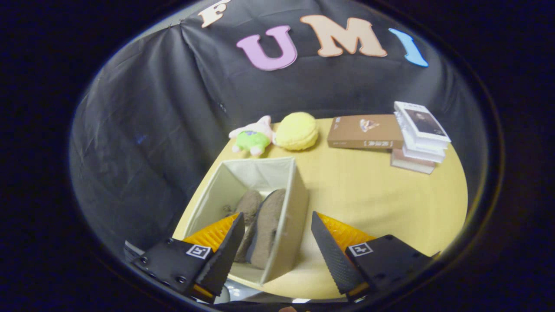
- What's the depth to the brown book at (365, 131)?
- 16.5in.
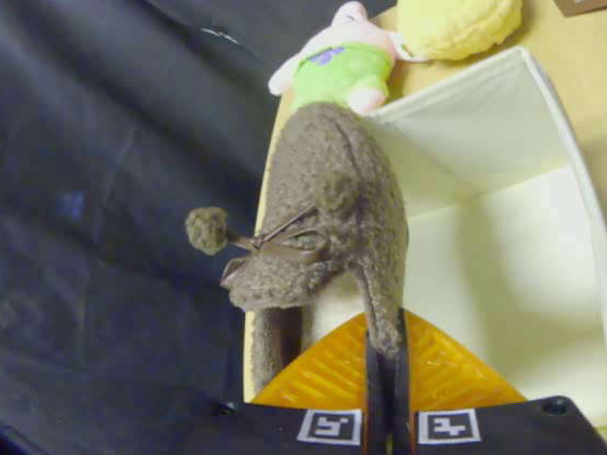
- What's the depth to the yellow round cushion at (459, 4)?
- 10.6in.
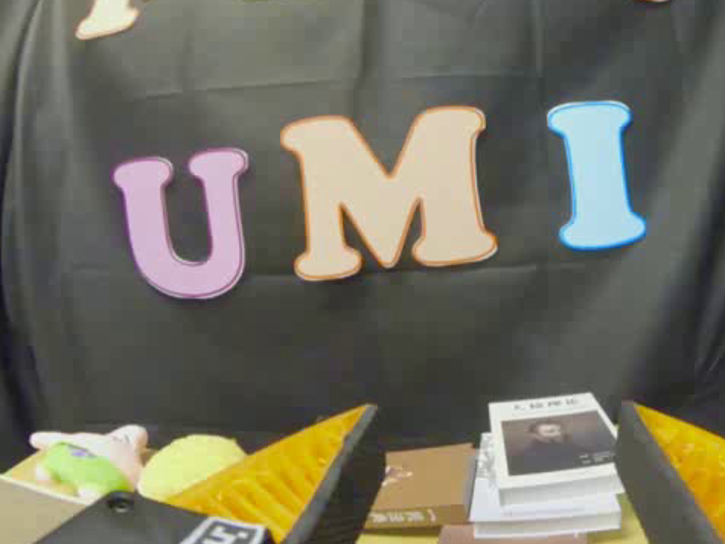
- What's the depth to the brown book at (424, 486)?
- 22.7in.
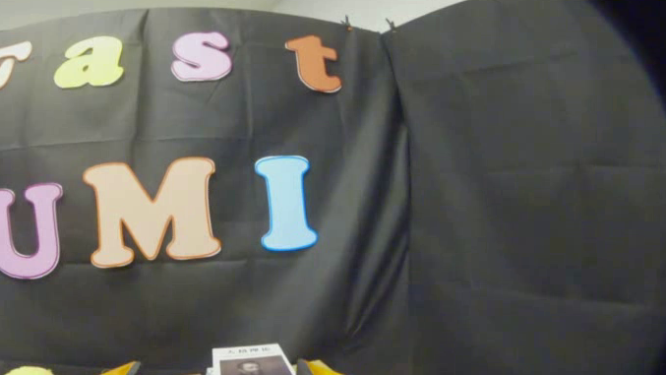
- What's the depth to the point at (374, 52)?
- 46.8in.
